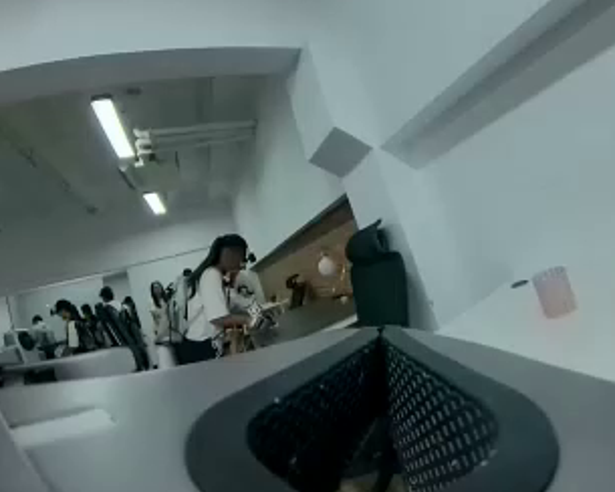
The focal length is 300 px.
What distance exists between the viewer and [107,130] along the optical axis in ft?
9.01

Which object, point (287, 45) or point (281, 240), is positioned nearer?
point (287, 45)

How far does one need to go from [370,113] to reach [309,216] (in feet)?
4.21

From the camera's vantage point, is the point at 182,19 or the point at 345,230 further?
the point at 345,230

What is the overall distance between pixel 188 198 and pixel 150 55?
500.4 centimetres

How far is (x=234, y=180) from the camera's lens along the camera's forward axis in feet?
17.57

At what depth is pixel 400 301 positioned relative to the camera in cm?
114.5

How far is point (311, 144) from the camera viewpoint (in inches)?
60.77

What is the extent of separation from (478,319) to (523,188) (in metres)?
0.47

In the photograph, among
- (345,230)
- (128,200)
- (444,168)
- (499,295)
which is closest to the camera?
(499,295)

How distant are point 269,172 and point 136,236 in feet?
11.56

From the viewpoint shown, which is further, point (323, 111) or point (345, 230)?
point (345, 230)

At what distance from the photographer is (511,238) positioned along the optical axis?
957 mm

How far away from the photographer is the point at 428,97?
92.9 cm

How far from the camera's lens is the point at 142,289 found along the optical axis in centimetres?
558.1

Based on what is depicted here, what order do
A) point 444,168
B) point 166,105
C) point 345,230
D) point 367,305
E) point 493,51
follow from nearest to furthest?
point 493,51 → point 444,168 → point 367,305 → point 345,230 → point 166,105

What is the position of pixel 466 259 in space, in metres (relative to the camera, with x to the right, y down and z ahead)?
(0.675, 0.077, 1.201)

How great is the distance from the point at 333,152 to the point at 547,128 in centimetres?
98.4

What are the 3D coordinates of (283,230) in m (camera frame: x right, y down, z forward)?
(-0.258, -0.156, 3.291)

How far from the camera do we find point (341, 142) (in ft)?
4.46

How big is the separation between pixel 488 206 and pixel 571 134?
16.77 inches

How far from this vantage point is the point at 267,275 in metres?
5.33

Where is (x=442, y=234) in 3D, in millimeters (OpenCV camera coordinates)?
(605, -36, 1290)
